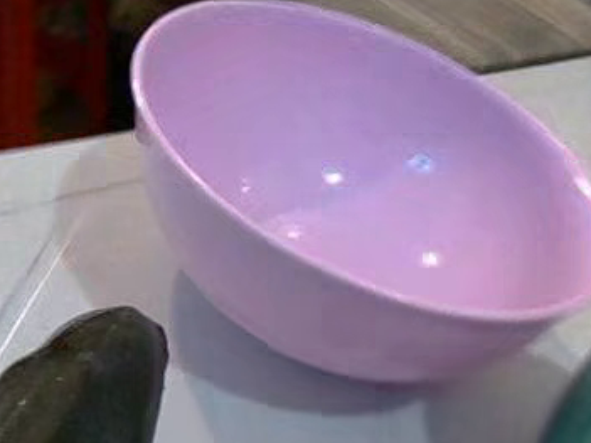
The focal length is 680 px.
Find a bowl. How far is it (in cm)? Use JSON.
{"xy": [359, 199], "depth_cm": 24.7}
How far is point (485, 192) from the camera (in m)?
0.241
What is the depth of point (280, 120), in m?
0.226
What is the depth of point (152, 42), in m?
0.169
